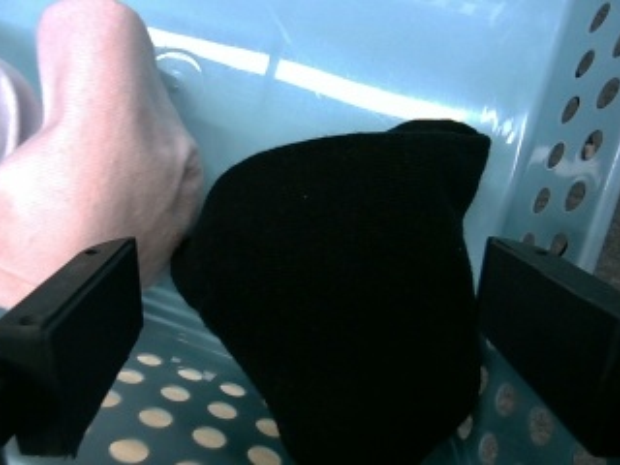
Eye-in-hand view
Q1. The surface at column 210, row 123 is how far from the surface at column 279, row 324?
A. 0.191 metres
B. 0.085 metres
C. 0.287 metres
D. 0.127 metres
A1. B

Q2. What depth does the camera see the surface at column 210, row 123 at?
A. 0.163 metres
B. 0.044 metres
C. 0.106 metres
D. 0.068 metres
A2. A

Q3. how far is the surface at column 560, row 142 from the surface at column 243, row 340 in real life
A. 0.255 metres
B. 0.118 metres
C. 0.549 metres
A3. B

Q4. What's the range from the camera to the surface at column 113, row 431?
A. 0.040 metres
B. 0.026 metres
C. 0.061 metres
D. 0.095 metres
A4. D

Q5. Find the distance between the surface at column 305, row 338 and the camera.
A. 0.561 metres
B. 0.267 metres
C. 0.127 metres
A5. C

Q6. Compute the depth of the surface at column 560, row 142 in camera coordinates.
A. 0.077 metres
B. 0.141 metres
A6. B

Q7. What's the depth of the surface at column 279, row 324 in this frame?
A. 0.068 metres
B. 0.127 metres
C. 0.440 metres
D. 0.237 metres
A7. B

